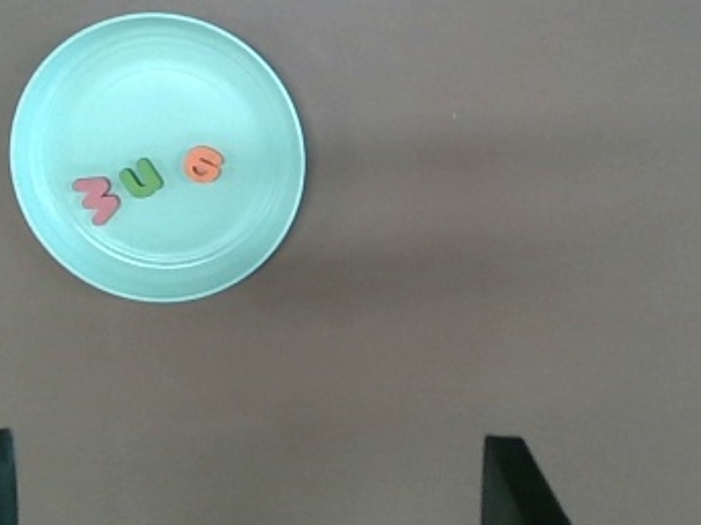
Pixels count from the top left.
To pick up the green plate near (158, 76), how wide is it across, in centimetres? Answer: I'd say 20.1 cm.
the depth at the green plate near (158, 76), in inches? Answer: Somewhere near 21.4 in.
